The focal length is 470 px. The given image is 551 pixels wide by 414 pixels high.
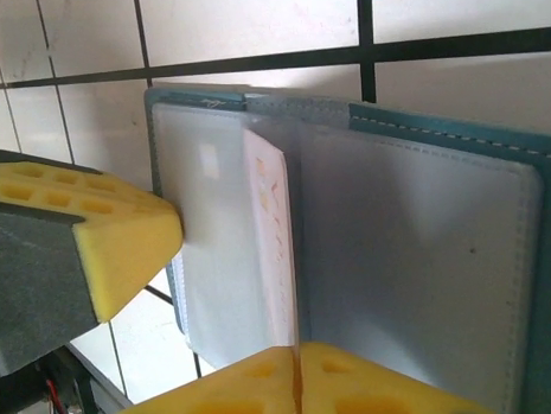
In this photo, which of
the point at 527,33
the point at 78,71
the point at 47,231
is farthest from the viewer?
the point at 78,71

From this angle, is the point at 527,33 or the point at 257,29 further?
the point at 257,29

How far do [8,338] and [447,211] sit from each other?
13.1 cm

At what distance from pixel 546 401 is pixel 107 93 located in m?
0.192

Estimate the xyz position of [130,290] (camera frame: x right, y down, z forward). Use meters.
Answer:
(-0.047, 0.027, 0.153)

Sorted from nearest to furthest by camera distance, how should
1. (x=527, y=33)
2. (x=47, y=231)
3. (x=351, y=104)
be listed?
(x=527, y=33) → (x=351, y=104) → (x=47, y=231)

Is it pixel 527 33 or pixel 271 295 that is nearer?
pixel 527 33

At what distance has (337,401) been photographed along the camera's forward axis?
69 millimetres

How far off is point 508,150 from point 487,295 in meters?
0.029

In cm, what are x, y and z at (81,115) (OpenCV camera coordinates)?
(-9.6, -4.5, 23.3)

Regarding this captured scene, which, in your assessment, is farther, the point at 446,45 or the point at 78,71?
the point at 78,71

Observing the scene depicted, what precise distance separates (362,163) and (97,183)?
106 millimetres

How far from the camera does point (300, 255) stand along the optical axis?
129mm

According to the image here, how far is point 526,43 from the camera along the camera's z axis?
0.258 feet

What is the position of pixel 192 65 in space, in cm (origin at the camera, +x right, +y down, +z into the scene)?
(-2.7, -4.6, 15.2)

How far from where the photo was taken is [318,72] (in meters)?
0.115

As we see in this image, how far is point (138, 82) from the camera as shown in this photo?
0.595 ft

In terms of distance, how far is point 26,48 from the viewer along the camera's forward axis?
26.4 cm

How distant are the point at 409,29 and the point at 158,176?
115 mm

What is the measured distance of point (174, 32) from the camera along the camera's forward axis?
0.154 meters

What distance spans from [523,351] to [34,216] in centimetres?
12.6

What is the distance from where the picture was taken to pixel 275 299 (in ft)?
0.437

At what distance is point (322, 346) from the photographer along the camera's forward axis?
8.6cm
